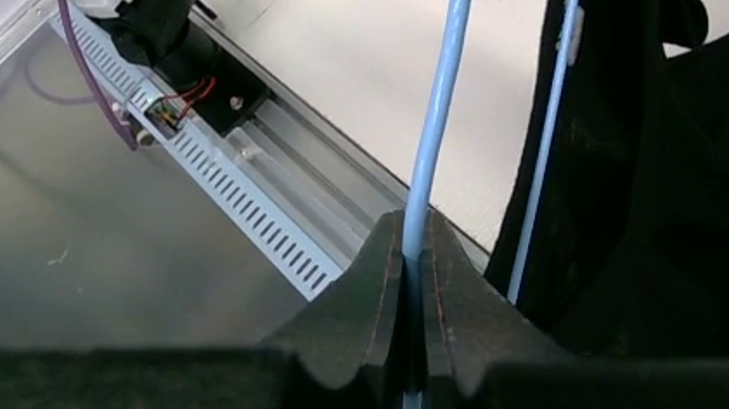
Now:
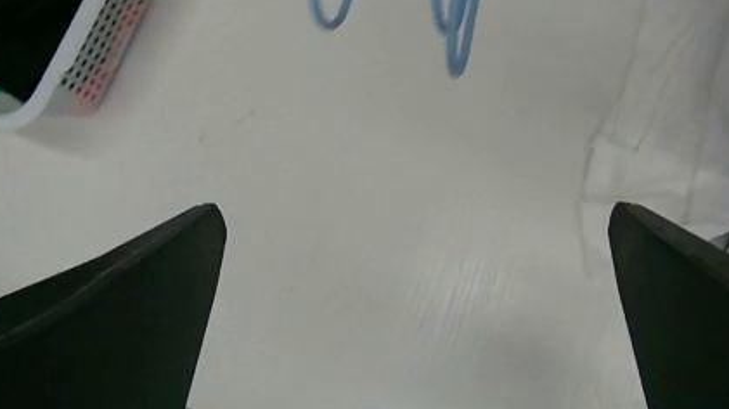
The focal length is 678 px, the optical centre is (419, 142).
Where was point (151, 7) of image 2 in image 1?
out of view
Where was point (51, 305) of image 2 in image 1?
on the gripper
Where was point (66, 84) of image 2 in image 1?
out of view
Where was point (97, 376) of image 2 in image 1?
on the gripper
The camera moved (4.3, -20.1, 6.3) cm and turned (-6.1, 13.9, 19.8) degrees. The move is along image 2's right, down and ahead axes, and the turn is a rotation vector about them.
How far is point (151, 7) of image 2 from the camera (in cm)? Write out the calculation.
Same point in image 1: out of view, so can't triangulate
Depth by eye ≈ 62.1 cm
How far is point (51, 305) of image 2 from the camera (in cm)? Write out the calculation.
Same point in image 1: it moves with the camera, so can't triangulate
Depth by eye ≈ 8.9 cm
